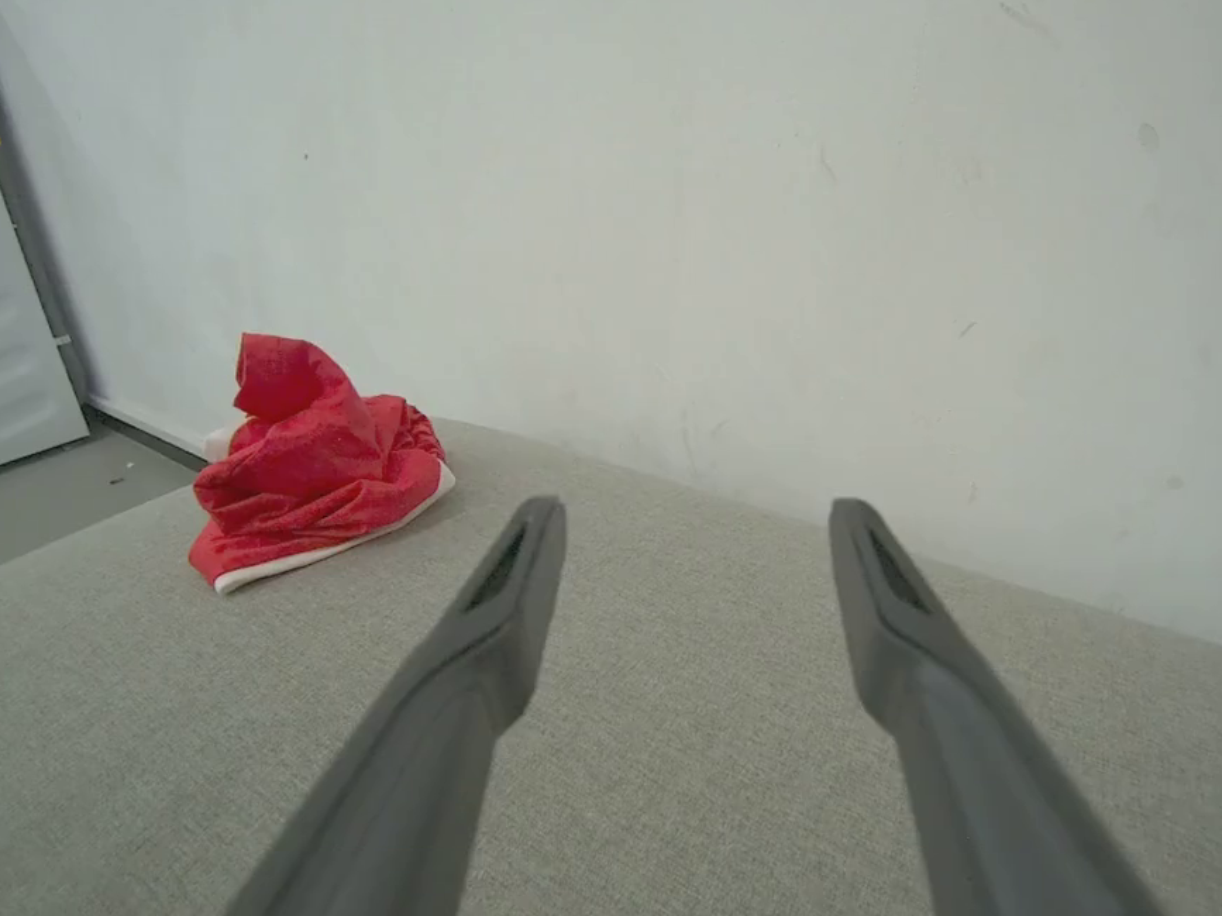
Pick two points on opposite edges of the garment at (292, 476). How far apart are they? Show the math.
Physical size: about 12.5 cm
Opposite edges: (206, 448), (416, 517)
Size in the image = sqrt((416 - 206)^2 + (517 - 448)^2) = 221 px
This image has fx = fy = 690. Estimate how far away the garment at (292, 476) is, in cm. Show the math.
Distance from the camera = focal length * physical size / size in the image = 690 * 12.5 / 221 = 39.0 cm
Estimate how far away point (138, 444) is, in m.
1.415
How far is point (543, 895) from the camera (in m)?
0.227
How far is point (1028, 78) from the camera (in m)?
0.411
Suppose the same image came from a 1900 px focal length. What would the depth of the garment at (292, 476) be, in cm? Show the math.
Distance from the camera = focal length * physical size / size in the image = 1900 * 12.5 / 221 = 107.5 cm
